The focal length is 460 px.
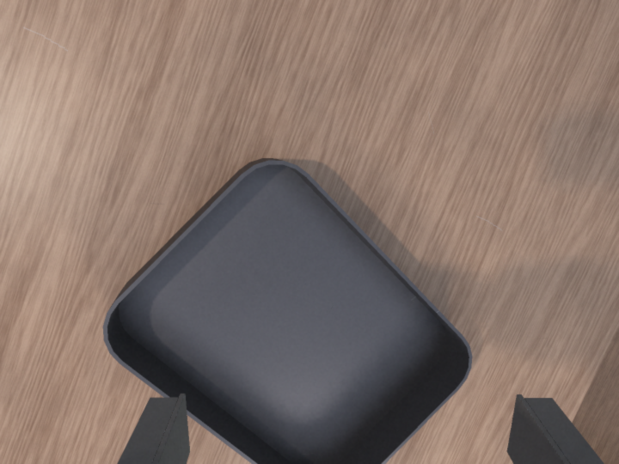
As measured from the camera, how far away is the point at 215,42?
0.265m

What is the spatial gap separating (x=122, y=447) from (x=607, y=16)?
0.430m

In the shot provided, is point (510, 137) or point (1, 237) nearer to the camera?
point (1, 237)

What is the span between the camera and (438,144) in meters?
0.303

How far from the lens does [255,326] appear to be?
0.980 feet

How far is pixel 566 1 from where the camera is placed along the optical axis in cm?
30.2

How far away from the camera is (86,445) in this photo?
295 millimetres

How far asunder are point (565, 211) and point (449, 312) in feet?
0.365

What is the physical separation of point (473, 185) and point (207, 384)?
8.71 inches

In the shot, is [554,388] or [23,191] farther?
[554,388]

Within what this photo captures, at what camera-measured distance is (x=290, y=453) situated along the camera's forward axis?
322 millimetres

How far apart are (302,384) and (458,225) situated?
0.153 metres

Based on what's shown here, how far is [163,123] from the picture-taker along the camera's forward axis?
10.52 inches

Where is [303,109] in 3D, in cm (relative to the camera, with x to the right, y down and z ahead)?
(-0.4, -7.5, 28.2)

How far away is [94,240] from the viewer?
0.272m

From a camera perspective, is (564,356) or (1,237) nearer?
(1,237)

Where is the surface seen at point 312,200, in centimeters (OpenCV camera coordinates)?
(0.2, -2.0, 29.0)
